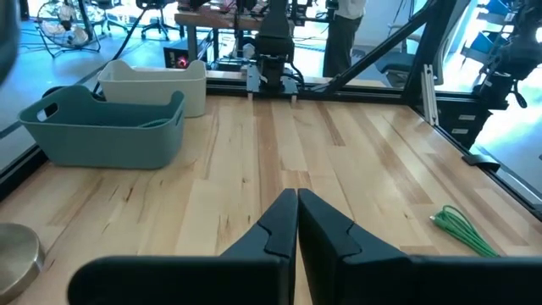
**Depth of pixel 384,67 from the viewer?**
approx. 2.20 metres

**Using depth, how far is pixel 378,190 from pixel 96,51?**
approx. 4.24 metres

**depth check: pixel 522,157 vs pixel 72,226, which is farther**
pixel 522,157

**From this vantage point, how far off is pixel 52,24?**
approx. 3.40 metres

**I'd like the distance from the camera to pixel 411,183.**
approx. 0.45 metres

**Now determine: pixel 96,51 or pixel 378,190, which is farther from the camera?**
pixel 96,51

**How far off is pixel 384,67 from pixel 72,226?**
approx. 2.34 metres

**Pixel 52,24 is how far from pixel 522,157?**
approx. 5.20 metres

